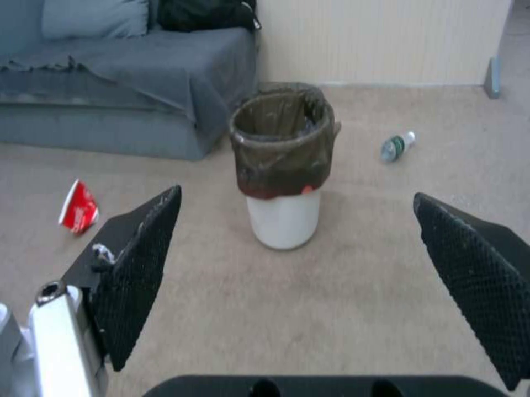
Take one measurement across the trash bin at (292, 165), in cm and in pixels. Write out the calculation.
Actual size ≈ 22.3 cm
Edges: (236, 174), (331, 159)
Apparent size = √((331 - 236)² + (174 - 159)²) = 96 px
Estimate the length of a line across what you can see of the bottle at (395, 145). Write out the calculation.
Actual size ≈ 15.5 cm
Edges: (381, 159), (411, 131)
Apparent size = √((411 - 381)² + (159 - 131)²) = 41 px
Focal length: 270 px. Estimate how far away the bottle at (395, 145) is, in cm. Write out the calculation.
Distance = focal length × actual size / apparent size = 270 × 15.5 / 41 = 102.1 cm
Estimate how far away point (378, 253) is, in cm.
68.7
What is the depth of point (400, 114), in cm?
120.4
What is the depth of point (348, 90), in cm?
145.2
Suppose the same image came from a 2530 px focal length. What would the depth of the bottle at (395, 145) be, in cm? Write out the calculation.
Distance = focal length × actual size / apparent size = 2530 × 15.5 / 41 = 956.5 cm
